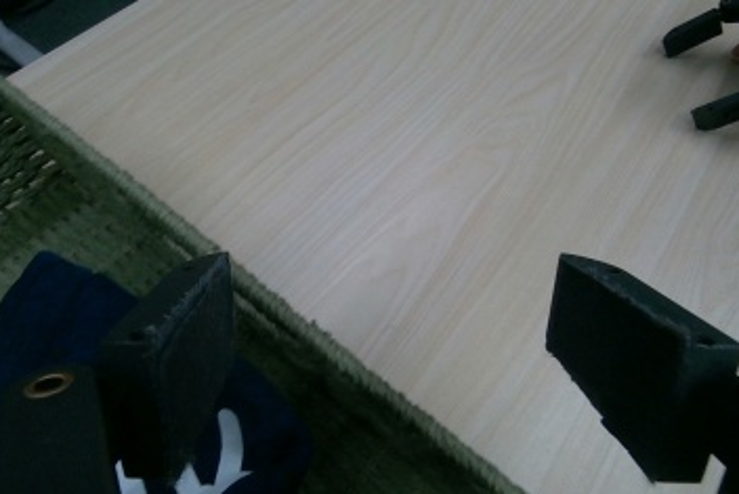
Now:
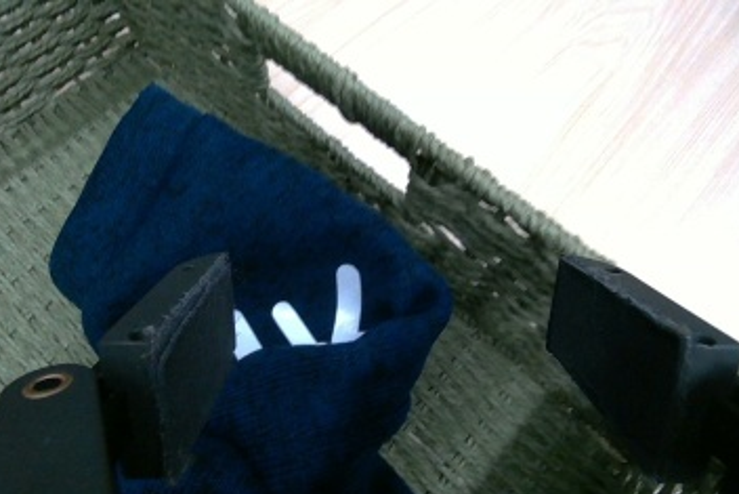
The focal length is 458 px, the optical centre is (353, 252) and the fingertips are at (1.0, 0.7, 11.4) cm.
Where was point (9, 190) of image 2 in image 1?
out of view
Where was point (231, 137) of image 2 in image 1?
[113, 299]
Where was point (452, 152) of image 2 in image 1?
[295, 317]
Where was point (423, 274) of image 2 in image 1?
[283, 424]
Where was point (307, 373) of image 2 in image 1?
out of view
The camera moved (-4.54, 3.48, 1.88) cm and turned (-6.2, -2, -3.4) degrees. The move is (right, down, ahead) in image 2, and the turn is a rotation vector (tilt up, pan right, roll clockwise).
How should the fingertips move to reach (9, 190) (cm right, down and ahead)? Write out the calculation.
Same point in image 1: out of view, so can't triangulate
Depth ≈ 26.4 cm
Right of the camera ≈ -20.1 cm
Down from the camera ≈ -3.6 cm
Offset = (right, down, depth) - fingertips = (-20.1, -3.6, 26.4) - (1.0, 0.7, 11.4) = (-21.1, -4.3, 15.0) cm
Would the fingertips close on that exact spot? no
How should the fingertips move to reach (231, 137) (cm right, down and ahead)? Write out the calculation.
Same point in image 1: (113, 299)
Lens distortion: small
With the camera's turn undone = (113, 299) rotated by (6.2, 2, 3.4) degrees = (133, 235)
Parallax in x = 133 - 231 = -98 px
Pixels from centre = 133 - 353 = -220 px
Depth = (focal length · move right - pixels from centre · move ahead) / parallax = (458 · (-4.54) - (-220) · 1.88) / (-98) = (-2079.32 - (-413.6)) / (-98) = -1665.72 / (-98) = 17.0 cm
Right of the camera = (x - centre x) · depth / focal length = (231 - 353) · 17.0 / 458 = -4.5 cm
Down from the camera = (y - centre y) · depth / focal length = (137 - 252) · 17.0 / 458 = -4.3 cm
Offset = (right, down, depth) - fingertips = (-4.5, -4.3, 17.0) - (1.0, 0.7, 11.4) = (-5.5, -5.0, 5.6) cm
Would the fingertips close on that exact spot? no
